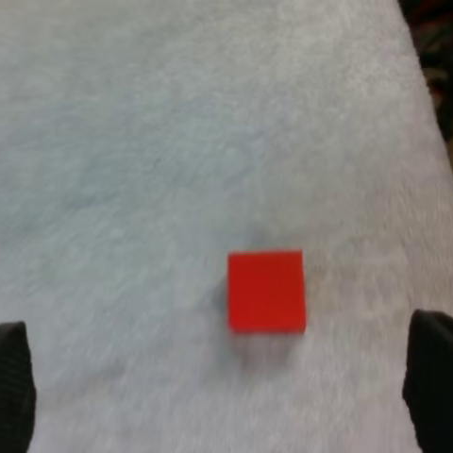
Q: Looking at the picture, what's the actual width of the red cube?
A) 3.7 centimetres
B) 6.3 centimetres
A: A
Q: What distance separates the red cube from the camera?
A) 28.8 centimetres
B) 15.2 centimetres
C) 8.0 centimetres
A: A
